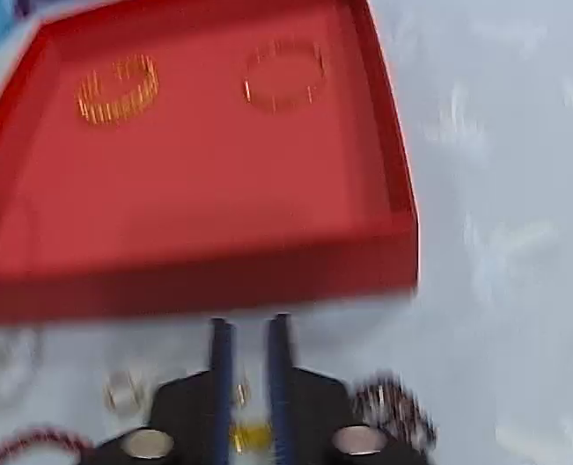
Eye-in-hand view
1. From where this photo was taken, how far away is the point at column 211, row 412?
Approx. 89 mm
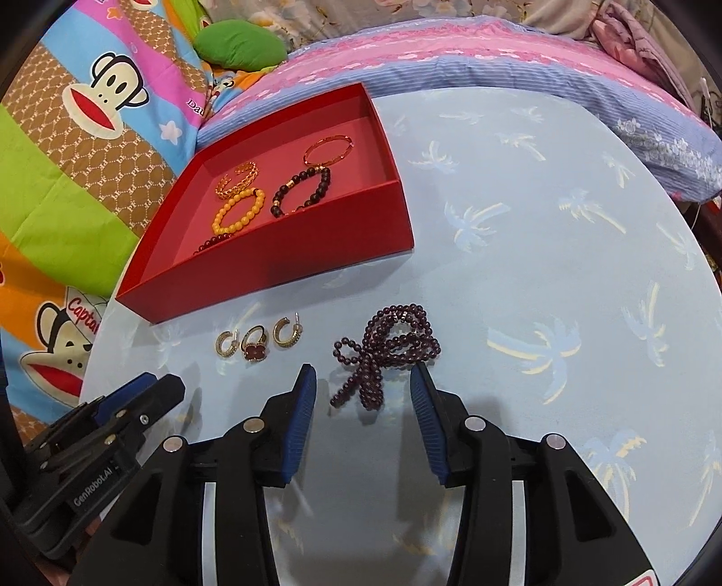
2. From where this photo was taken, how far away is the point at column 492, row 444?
Approx. 65 mm
